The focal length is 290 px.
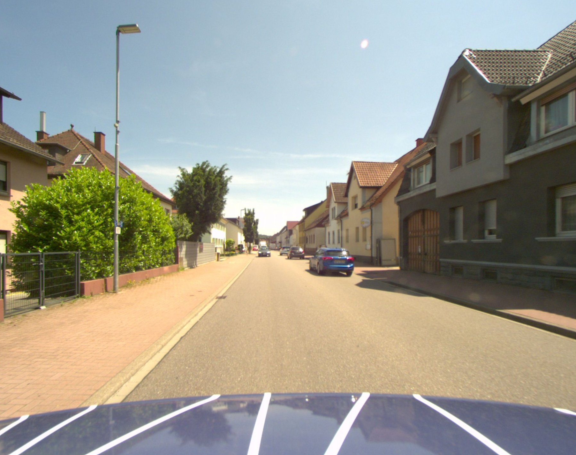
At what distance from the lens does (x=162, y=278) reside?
12.9 metres

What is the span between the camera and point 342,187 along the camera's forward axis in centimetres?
3570

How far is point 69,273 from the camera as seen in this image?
754 cm

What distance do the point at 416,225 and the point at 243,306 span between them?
13052 millimetres

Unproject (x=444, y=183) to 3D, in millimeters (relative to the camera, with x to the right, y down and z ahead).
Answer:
(7107, -1940, 14072)

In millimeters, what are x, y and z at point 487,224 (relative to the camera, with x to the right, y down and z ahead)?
(7754, -67, 12042)

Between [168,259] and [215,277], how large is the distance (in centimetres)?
251

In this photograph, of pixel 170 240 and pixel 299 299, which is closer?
pixel 299 299

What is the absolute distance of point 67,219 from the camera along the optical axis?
25.1 feet

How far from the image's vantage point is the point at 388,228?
22.7 metres

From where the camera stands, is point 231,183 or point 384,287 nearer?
point 384,287

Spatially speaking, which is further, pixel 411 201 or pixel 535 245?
pixel 411 201

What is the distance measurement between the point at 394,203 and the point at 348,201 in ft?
22.8

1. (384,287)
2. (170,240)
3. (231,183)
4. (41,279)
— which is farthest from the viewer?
(231,183)

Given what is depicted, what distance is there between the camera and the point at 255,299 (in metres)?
8.94

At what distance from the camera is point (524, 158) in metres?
10.1

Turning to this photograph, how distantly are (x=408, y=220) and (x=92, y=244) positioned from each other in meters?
16.4

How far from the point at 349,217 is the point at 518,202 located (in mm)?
19037

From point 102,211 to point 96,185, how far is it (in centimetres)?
99

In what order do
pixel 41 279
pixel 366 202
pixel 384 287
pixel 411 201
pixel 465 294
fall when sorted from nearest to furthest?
1. pixel 41 279
2. pixel 465 294
3. pixel 384 287
4. pixel 411 201
5. pixel 366 202

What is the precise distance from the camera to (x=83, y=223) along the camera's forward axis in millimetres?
7983

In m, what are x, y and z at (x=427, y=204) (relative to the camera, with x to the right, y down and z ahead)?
(7.16, -1.12, 15.80)

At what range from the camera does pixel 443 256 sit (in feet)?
47.1
